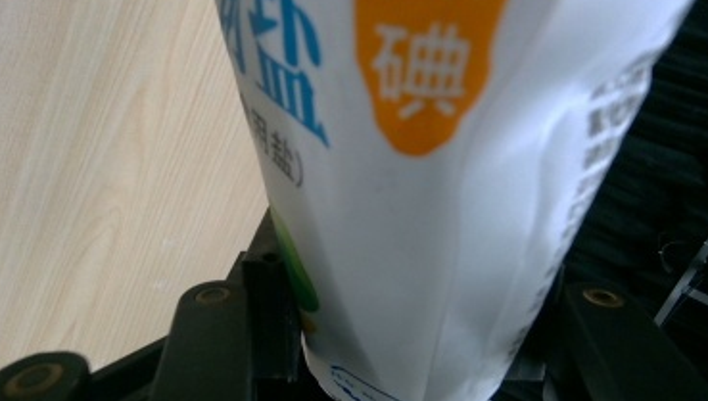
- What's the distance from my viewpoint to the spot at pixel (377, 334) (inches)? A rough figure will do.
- 3 in
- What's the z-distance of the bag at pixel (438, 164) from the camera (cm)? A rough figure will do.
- 5 cm
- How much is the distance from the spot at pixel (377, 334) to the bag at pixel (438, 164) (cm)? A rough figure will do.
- 4 cm
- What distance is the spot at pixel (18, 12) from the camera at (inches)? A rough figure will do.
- 6 in
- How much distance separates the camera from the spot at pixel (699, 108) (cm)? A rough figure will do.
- 198 cm
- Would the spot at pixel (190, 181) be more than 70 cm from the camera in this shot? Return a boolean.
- False
